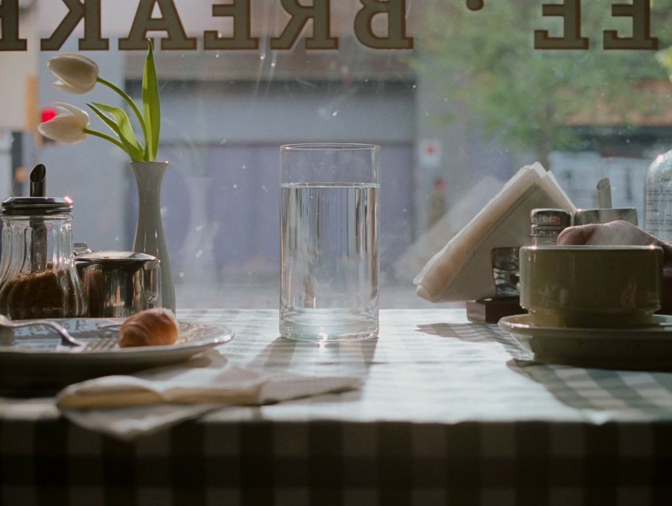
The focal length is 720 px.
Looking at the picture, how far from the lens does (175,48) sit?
3.92 ft

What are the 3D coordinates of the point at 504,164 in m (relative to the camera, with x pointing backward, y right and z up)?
(-1.34, 0.31, 0.16)

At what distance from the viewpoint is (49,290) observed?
0.69 meters

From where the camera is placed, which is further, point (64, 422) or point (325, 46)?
point (325, 46)

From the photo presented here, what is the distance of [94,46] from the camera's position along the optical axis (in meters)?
1.21

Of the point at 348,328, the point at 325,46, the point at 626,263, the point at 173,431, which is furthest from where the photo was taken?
the point at 325,46

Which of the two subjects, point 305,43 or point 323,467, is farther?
point 305,43

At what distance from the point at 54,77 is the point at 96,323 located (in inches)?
36.0

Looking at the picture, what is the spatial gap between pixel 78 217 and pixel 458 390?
1.08 meters

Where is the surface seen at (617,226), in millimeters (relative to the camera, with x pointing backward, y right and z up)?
(-731, 286, 27)

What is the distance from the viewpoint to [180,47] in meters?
1.19

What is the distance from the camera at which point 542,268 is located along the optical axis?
55 centimetres

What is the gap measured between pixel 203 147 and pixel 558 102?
0.69 m

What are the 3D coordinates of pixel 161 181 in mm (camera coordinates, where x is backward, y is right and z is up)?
(-841, -204, 83)

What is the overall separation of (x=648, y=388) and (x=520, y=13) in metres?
1.11

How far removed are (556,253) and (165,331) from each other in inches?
11.7

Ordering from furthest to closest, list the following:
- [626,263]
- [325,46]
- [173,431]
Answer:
[325,46] > [626,263] > [173,431]

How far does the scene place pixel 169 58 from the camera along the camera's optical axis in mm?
1311

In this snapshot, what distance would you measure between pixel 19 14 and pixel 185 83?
0.30 meters

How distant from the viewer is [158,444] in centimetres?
38

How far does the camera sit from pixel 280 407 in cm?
41

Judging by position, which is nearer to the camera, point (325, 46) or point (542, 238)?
point (542, 238)

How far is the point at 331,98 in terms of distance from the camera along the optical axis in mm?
1359
